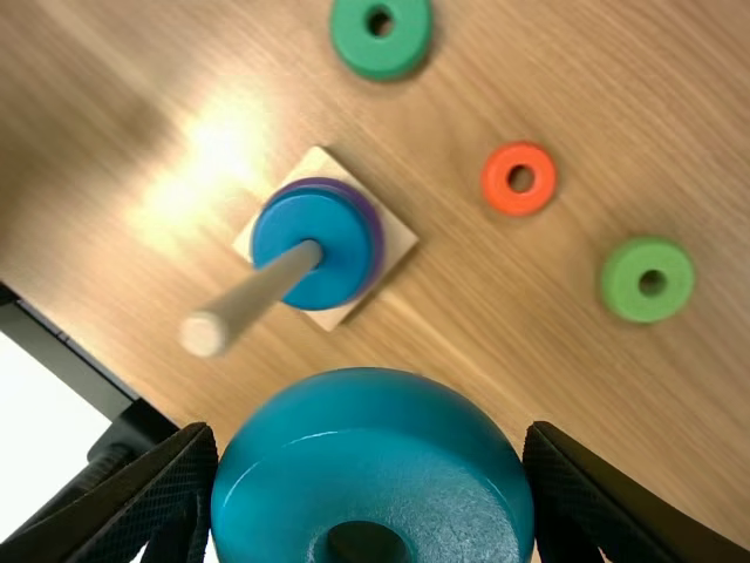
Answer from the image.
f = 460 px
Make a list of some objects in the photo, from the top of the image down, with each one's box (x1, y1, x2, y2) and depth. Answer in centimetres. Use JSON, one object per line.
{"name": "orange ring", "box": [482, 142, 557, 217], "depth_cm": 26.6}
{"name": "purple ring", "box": [265, 177, 386, 298], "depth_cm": 25.2}
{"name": "blue ring", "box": [251, 186, 374, 311], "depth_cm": 23.9}

